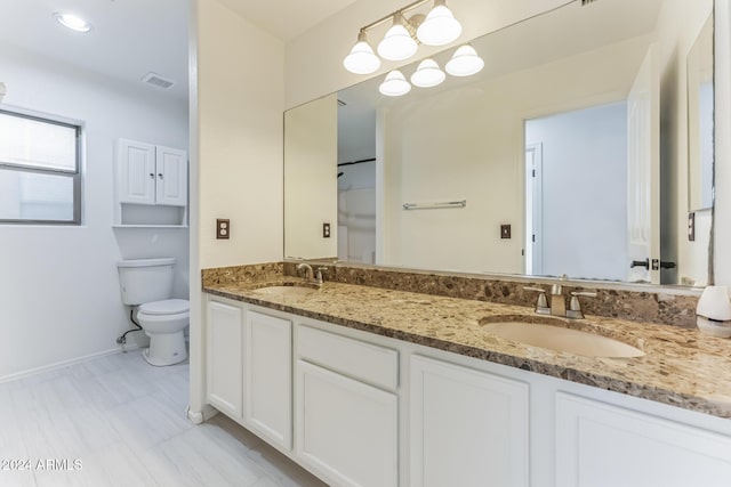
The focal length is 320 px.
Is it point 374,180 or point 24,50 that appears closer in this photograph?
point 374,180

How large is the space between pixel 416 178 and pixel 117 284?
2701mm

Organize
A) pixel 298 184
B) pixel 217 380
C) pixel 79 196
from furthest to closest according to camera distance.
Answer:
pixel 79 196 → pixel 298 184 → pixel 217 380

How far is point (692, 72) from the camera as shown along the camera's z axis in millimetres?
1026

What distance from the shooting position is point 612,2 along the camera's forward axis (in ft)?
3.81

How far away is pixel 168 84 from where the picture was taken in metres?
2.79

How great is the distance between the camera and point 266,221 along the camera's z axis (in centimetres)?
209

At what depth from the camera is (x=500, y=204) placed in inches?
56.7

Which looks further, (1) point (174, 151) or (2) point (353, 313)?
(1) point (174, 151)

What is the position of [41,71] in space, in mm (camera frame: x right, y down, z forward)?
(-2371, -1263, 2352)

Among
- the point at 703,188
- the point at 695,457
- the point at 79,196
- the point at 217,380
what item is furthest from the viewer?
the point at 79,196

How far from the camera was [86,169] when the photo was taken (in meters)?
2.54

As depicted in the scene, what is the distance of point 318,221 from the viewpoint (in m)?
2.12

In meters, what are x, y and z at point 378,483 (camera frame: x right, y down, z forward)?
(0.04, 0.80, 1.07)

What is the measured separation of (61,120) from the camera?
8.18ft

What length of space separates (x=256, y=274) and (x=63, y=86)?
85.8 inches

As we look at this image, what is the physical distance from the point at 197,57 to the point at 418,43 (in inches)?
46.3

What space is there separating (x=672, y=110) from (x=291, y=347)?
5.36 feet

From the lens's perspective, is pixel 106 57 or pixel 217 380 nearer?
pixel 217 380

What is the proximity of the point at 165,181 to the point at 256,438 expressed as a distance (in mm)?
2326

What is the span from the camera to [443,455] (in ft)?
3.01

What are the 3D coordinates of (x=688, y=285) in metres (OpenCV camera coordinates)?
(1.03, 0.14, 1.03)

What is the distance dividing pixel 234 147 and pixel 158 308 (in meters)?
1.49
